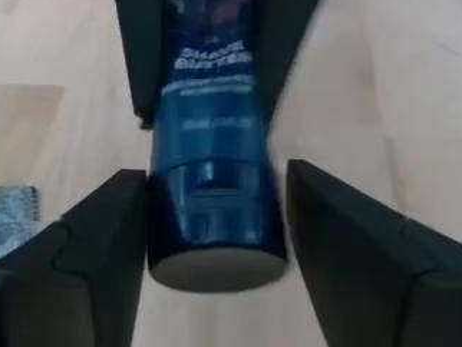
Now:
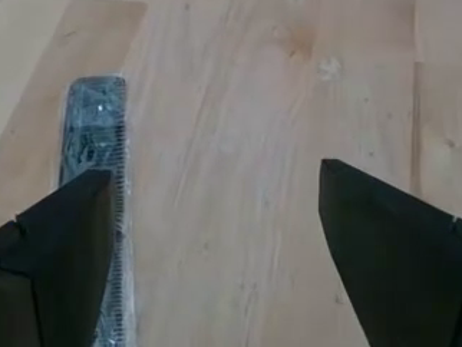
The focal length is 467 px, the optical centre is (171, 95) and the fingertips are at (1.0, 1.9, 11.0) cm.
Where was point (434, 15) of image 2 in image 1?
[397, 80]
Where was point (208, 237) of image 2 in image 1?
out of view
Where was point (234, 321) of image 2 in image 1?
out of view
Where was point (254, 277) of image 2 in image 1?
out of view
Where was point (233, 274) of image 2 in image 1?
out of view
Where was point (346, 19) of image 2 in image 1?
[303, 91]
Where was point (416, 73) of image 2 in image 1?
[390, 152]
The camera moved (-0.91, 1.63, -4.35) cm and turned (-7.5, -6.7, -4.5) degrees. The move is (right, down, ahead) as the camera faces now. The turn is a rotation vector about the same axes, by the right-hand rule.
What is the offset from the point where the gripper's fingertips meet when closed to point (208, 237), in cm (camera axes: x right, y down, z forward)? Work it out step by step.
Match in image 1: out of view, so can't triangulate
Depth ≈ 18.7 cm
Right of the camera = (x − centre x) × depth / focal length = (208 − 171) × 18.7 / 467 = 1.5 cm
Down from the camera = (y − centre y) × depth / focal length = (237 − 95) × 18.7 / 467 = 5.7 cm
Offset = (right, down, depth) − fingertips = (1.5, 5.7, 18.7) − (1.0, 1.9, 11.0) = (0.5, 3.8, 7.7) cm
Between the fingers? no
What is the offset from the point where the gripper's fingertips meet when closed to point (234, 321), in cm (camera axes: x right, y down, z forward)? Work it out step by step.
Match in image 1: out of view, so can't triangulate
Depth ≈ 16.9 cm
Right of the camera = (x − centre x) × depth / focal length = (234 − 171) × 16.9 / 467 = 2.3 cm
Down from the camera = (y − centre y) × depth / focal length = (321 − 95) × 16.9 / 467 = 8.2 cm
Offset = (right, down, depth) − fingertips = (2.3, 8.2, 16.9) − (1.0, 1.9, 11.0) = (1.3, 6.3, 5.9) cm
Between the fingers? no
